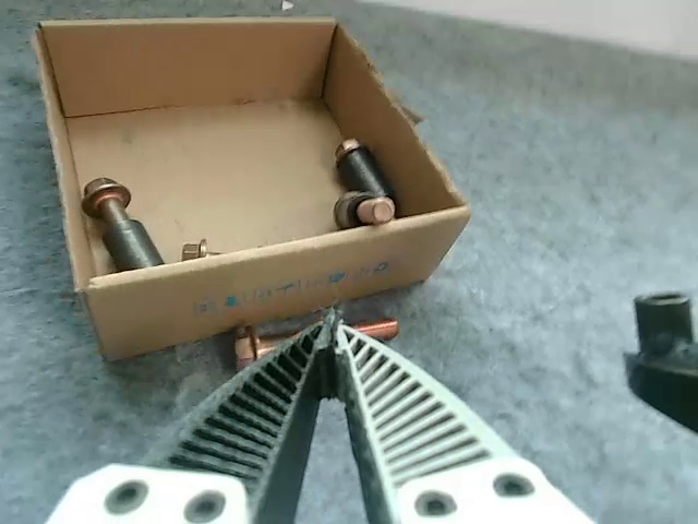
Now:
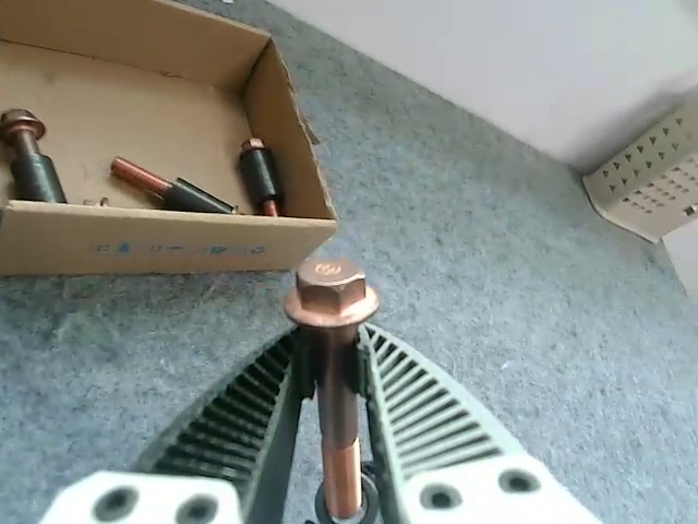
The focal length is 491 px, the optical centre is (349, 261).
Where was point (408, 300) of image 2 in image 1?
[575, 281]
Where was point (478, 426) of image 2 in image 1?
on the gripper
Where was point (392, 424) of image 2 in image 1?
on the gripper
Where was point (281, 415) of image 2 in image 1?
on the gripper
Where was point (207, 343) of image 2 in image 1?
hidden
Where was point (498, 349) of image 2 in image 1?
out of view
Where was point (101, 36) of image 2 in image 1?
[166, 79]
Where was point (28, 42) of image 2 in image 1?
[99, 107]
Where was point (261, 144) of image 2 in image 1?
[356, 144]
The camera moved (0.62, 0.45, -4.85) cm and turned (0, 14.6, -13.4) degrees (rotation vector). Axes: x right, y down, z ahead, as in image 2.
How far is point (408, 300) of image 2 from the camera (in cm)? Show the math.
Same point in image 1: (575, 281)
Lens distortion: small
Corrected for the turn = (575, 281) rotated by (0, -14.6, 13.4) degrees = (428, 313)
Parallax in x = 428 - 408 = 20 px
Pixels from centre = 428 - 349 = 79 px
Depth = (focal length · move right - pixels from centre · move ahead) / parallax = (491 · 0.62 - 79 · (-4.85)) / 20 = (304.42 - (-383.15)) / 20 = 687.57 / 20 = 34.4 cm
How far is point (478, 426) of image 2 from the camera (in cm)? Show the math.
Same point in image 1: it moves with the camera, so can't triangulate
Depth ≈ 9.2 cm
